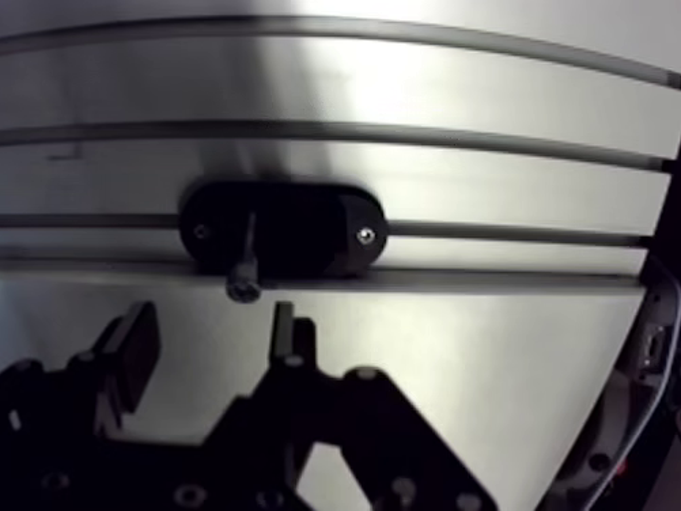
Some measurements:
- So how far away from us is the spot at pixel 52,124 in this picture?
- 22.8 centimeters
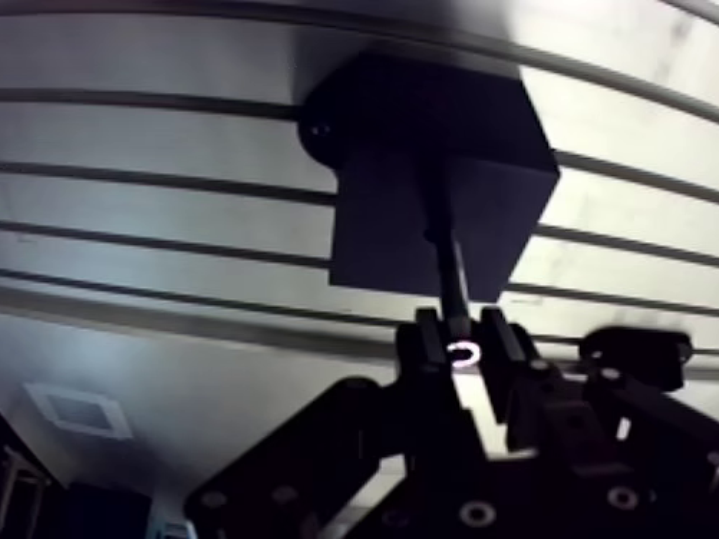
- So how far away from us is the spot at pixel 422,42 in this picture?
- 21.9 centimeters
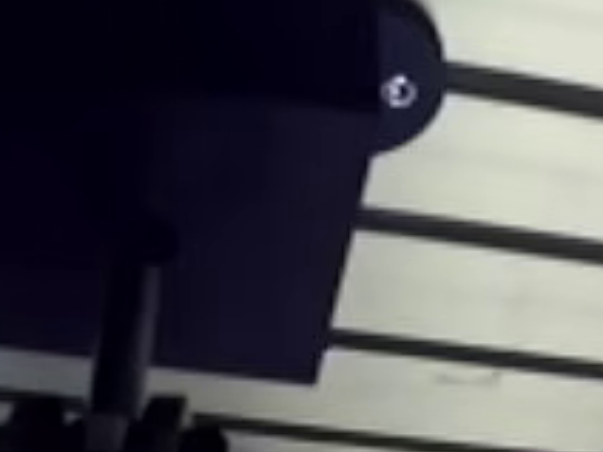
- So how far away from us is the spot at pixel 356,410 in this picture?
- 35.3 centimeters
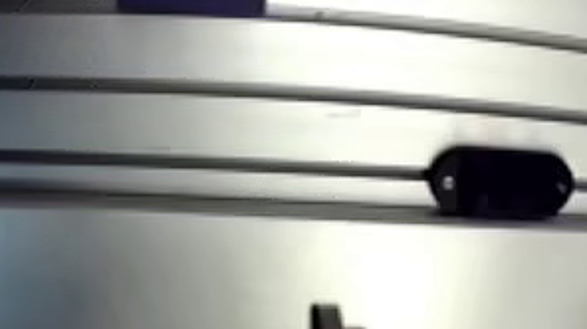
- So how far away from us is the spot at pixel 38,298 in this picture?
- 49.9 centimeters
